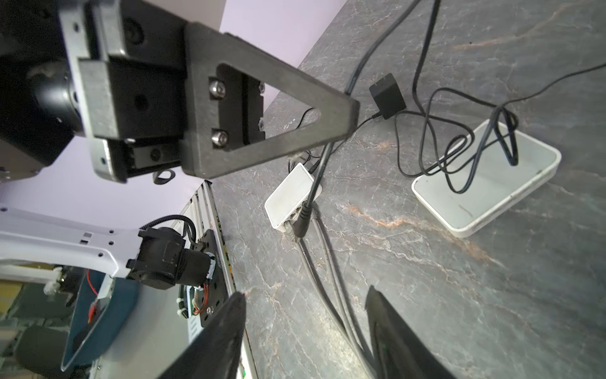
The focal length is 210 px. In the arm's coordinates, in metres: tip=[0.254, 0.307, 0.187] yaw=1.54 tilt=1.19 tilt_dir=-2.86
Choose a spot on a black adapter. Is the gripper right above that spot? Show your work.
Black adapter: pixel (386, 92)
Going straight down, the gripper lands at: (413, 322)
Offset right in the image ≈ 0.049 m (measured in the arm's xy plane; from this camera angle, the point appears left of the landing spot)
Offset up in the image ≈ 0.254 m
Image right, in the arm's axes = (cos(yaw), sin(yaw)) = (cos(1.54), sin(1.54)) = (0.031, 1.000)
Image up, in the arm's axes = (-sin(yaw), cos(yaw)) = (-1.000, 0.031)
Move = offset right × image right + offset up × image up = 0.049 × (0.031, 1.000) + 0.254 × (-1.000, 0.031) = (-0.252, 0.057) m
Target = tip + move = (0.254, 0.307) + (-0.252, 0.057) = (0.002, 0.364) m
Length of the move = √((-0.252)² + 0.057²) = 0.258 m
Lined up (within 0.02 m)? 0.258 ≥ 0.02, so no
